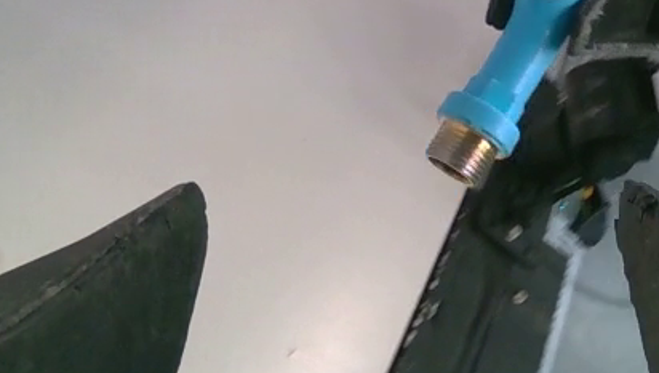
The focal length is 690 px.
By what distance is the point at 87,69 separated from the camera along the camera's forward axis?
0.468 meters

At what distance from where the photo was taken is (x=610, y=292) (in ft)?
2.038

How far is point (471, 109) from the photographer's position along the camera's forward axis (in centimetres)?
20.9

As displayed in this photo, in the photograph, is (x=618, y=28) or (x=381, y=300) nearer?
(x=618, y=28)

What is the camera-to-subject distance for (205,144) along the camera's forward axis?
0.489 meters

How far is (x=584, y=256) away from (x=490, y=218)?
119mm

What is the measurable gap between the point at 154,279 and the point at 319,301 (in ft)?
1.227

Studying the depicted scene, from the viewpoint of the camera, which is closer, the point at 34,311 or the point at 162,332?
the point at 34,311

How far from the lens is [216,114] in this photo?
0.501 metres

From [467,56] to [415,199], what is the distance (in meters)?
0.169

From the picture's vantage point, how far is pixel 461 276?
553 mm

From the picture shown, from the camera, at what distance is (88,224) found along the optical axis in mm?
439

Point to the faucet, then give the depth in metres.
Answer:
(533, 31), 0.208 metres

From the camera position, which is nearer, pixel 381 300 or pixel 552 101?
pixel 381 300

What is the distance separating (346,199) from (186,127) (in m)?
0.129

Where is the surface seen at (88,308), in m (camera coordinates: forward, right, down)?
(0.102, -0.033, 0.016)

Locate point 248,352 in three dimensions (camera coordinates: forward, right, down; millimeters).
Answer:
(460, -49, 104)

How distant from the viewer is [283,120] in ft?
1.721
